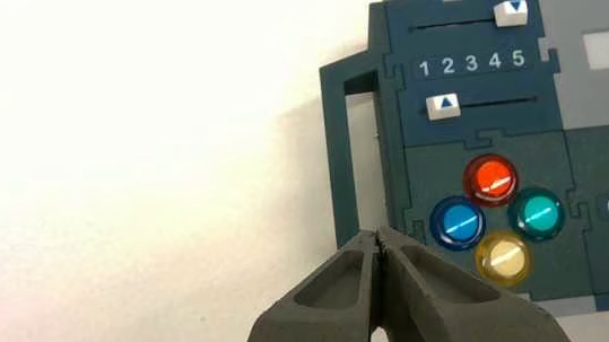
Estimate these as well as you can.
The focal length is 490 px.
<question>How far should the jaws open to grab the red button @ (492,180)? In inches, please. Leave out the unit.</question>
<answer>1</answer>
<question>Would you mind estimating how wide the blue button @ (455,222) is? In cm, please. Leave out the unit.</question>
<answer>3</answer>
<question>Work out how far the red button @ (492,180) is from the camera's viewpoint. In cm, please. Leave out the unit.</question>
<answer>29</answer>
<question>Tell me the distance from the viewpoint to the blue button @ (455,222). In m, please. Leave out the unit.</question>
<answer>0.28</answer>
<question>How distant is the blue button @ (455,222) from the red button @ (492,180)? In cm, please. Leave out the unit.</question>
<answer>3</answer>
